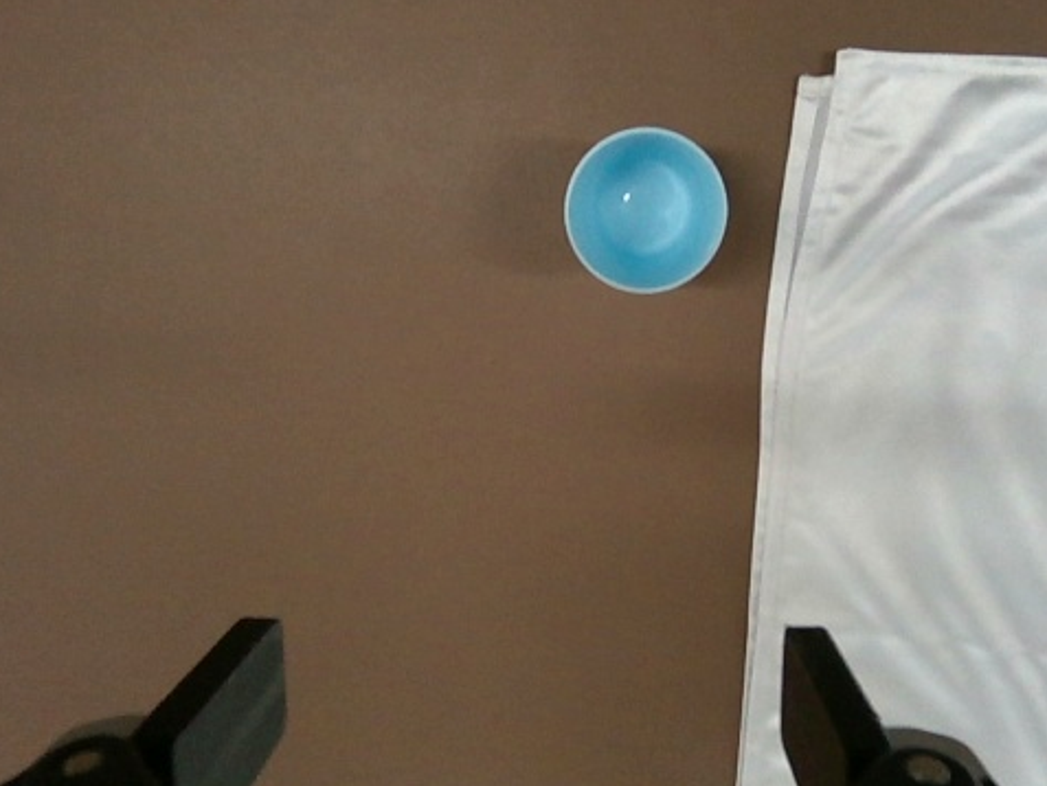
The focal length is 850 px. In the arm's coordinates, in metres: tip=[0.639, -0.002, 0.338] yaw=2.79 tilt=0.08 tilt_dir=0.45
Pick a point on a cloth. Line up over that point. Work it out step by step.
Cloth: at (1023, 481)
Going straight down, the gripper lands at: (604, 364)
Gap right in the image ≈ 0.244 m
Gap up in the image ≈ -0.072 m
Image right, in the arm's axes = (cos(yaw), sin(yaw)) = (cos(2.79), sin(2.79)) = (-0.939, 0.344)
Image up, in the arm's axes = (-sin(yaw), cos(yaw)) = (-0.344, -0.939)
Move = gap right × image right + gap up × image up = 0.244 × (-0.939, 0.344) + (-0.072) × (-0.344, -0.939) = (-0.204, 0.152) m
New position = tip + move = (0.639, -0.002) + (-0.204, 0.152) = (0.435, 0.150) m
Distance to move = √((-0.204)² + 0.152²) = 0.254 m
Lined up already (within 0.02 m)? 0.254 ≥ 0.02, so no
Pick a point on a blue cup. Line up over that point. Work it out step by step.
Blue cup: at (648, 200)
Going straight down, the gripper lands at: (604, 364)
Gap right in the image ≈ 0.026 m
Gap up in the image ≈ 0.094 m
Image right, in the arm's axes = (cos(yaw), sin(yaw)) = (cos(2.79), sin(2.79)) = (-0.939, 0.344)
Image up, in the arm's axes = (-sin(yaw), cos(yaw)) = (-0.344, -0.939)
Move = gap right × image right + gap up × image up = 0.026 × (-0.939, 0.344) + 0.094 × (-0.344, -0.939) = (-0.057, -0.079) m
New position = tip + move = (0.639, -0.002) + (-0.057, -0.079) = (0.582, -0.081) m
Distance to move = √((-0.057)² + (-0.079)²) = 0.097 m
Lined up already (within 0.02 m)? 0.097 ≥ 0.02, so no
